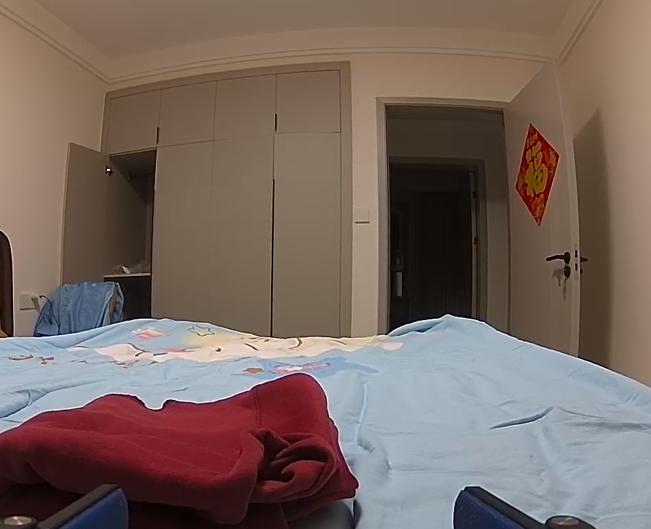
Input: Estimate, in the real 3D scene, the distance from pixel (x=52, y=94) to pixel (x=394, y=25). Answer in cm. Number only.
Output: 227.9
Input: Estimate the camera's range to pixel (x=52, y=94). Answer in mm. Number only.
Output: 2863
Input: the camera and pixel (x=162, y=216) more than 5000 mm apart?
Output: no
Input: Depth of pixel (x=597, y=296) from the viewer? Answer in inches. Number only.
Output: 102.9
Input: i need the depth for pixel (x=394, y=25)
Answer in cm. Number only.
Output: 319.8
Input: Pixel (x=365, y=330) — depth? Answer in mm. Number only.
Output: 3106
